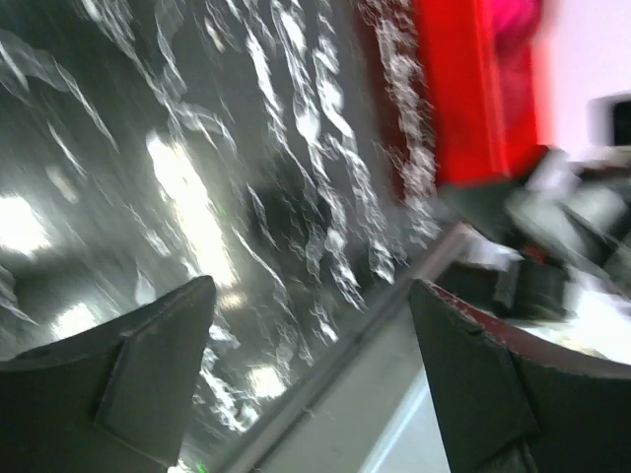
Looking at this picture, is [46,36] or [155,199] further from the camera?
[155,199]

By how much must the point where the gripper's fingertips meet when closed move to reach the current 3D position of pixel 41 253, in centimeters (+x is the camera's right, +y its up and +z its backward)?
(-12.9, 1.3, -3.1)

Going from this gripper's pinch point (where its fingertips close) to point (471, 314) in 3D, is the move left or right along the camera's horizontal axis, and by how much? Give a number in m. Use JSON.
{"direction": "right", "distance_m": 0.045}

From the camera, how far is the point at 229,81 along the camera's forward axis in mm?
261

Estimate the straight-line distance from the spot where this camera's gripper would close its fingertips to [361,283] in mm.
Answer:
249

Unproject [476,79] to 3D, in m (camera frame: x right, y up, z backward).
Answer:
(0.181, 0.182, -0.431)

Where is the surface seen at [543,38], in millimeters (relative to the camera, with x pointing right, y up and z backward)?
(366, 325, -613)

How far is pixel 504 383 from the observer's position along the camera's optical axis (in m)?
0.08

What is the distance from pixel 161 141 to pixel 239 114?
0.211 ft

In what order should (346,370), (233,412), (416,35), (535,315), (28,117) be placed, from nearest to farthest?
1. (28,117)
2. (233,412)
3. (346,370)
4. (535,315)
5. (416,35)

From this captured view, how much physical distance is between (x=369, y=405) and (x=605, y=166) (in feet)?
1.01

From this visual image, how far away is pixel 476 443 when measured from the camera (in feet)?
0.29

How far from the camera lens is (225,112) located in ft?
0.85

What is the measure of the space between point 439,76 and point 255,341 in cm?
38.0

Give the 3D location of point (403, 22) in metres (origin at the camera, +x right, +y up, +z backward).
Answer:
(0.102, 0.256, -0.448)

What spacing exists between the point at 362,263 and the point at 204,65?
0.23 m

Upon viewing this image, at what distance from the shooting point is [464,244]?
57.3 centimetres

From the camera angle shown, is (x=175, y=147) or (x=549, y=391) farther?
(x=175, y=147)

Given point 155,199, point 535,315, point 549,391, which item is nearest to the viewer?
point 549,391

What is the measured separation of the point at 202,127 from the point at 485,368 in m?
0.22

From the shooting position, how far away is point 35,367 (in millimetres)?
60

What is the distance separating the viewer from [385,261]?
431 mm

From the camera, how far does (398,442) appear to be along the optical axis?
0.46 metres

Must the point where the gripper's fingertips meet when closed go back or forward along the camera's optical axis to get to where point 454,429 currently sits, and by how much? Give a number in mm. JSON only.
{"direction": "back", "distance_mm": 44}

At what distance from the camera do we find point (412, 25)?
0.46 m

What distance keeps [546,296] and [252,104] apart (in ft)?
1.22

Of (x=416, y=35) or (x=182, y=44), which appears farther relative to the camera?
(x=416, y=35)
